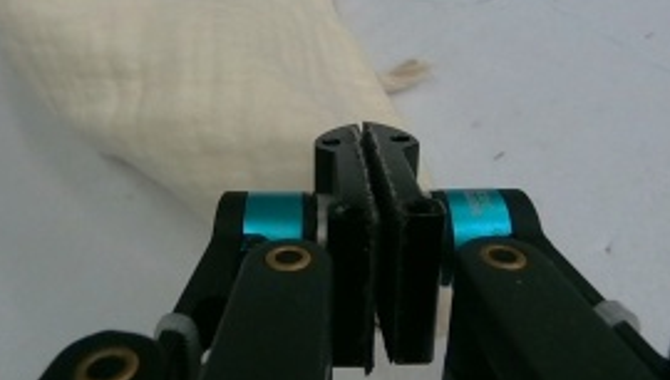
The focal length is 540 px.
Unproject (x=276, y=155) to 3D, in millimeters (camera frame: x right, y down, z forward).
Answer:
(-18, -11, 164)

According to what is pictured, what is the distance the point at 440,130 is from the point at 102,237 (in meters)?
0.12

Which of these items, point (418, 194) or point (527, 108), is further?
point (527, 108)

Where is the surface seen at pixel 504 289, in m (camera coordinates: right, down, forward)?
(0.021, 0.012, 0.068)

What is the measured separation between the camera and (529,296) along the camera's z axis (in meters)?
0.07

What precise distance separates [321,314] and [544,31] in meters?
0.19

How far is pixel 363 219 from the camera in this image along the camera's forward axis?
0.270ft

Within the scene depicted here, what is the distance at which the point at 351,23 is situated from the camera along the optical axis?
0.22m

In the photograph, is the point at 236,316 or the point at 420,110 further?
the point at 420,110

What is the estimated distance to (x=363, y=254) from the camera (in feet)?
0.27

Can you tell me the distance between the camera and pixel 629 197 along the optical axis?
0.567 feet

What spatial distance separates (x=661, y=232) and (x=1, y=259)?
200 millimetres

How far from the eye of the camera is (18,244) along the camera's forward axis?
0.538 ft

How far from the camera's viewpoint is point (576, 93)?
0.20m

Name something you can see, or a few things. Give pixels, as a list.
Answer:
- cloth (155, 16)

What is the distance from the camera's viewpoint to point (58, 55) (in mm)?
174

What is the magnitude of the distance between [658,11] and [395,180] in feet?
0.63

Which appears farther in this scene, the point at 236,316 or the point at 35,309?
the point at 35,309
